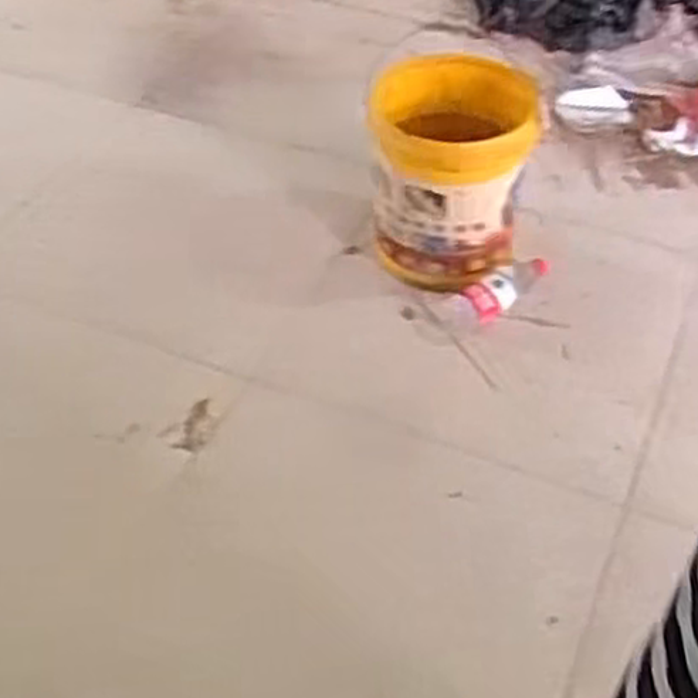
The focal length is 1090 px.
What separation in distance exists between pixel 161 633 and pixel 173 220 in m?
0.738

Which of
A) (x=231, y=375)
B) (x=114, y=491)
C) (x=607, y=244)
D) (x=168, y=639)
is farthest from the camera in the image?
(x=607, y=244)

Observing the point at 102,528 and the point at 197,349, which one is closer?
the point at 102,528

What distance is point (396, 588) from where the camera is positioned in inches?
54.27

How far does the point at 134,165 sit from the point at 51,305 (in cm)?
36.2

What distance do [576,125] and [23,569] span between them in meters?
1.303

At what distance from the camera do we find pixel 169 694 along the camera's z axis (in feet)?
4.154

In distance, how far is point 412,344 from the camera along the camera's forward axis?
1.653m

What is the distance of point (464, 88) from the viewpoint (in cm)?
171.2

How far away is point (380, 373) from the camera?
5.317ft

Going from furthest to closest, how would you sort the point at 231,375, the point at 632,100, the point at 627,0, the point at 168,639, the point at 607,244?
the point at 627,0 > the point at 632,100 > the point at 607,244 > the point at 231,375 > the point at 168,639

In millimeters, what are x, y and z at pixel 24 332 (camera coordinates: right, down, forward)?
(-477, -26, 1622)

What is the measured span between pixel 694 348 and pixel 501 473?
379 millimetres

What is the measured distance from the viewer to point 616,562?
4.502 ft

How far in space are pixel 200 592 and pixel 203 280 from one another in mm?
544

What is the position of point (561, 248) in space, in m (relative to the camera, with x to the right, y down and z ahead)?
(0.353, -0.167, 1.794)

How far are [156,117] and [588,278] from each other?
33.60 inches

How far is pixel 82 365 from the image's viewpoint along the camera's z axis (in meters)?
1.576

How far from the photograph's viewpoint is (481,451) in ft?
4.987

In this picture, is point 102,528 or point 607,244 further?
point 607,244

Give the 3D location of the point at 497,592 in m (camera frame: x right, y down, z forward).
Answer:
(0.184, 0.299, 1.363)

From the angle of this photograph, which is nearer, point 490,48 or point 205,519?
point 205,519

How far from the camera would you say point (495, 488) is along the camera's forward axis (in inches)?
58.08
